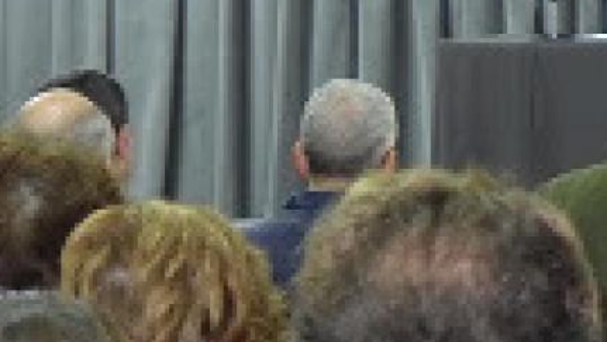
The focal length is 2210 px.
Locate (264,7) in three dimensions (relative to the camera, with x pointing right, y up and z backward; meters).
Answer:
(-0.15, 0.64, -8.62)

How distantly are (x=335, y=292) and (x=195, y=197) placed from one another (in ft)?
23.9

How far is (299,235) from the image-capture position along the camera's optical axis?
396cm

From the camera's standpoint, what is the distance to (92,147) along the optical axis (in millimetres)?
4152

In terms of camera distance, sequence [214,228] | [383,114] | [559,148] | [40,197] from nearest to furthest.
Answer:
[214,228], [40,197], [383,114], [559,148]

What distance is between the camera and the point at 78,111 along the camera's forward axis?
4.28m

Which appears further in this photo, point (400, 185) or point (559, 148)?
point (559, 148)

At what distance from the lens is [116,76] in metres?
8.90

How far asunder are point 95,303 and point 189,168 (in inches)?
252

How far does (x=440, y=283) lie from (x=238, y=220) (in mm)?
6932

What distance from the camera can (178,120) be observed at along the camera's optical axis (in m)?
8.93

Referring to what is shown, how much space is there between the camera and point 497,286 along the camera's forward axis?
5.29 ft

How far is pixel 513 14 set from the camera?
323 inches

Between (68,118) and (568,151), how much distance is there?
2036 mm

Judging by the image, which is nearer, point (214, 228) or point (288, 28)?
point (214, 228)

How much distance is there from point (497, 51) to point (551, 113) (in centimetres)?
23

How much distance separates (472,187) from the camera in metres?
1.72

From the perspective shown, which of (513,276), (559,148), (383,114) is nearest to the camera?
(513,276)

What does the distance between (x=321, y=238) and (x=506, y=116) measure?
4310 mm

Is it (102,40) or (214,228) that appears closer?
(214,228)

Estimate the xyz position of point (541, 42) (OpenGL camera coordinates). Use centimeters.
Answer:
(64, 34, -594)

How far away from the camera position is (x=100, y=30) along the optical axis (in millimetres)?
8907

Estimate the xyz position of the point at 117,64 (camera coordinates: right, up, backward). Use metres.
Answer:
(-0.76, 0.44, -8.97)
